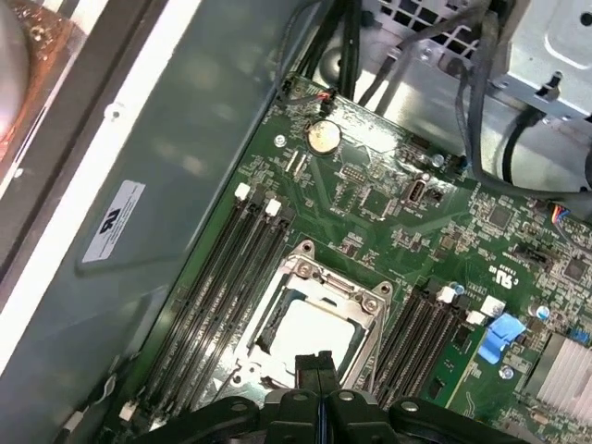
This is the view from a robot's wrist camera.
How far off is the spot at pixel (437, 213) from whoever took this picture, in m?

0.232 metres

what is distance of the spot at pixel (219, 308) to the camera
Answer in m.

0.227 metres

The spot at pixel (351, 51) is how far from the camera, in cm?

24.2 centimetres

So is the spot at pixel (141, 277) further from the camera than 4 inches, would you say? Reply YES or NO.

YES

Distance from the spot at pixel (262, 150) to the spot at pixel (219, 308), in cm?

10.3 centimetres

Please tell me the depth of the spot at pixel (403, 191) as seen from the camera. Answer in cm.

23.2 centimetres

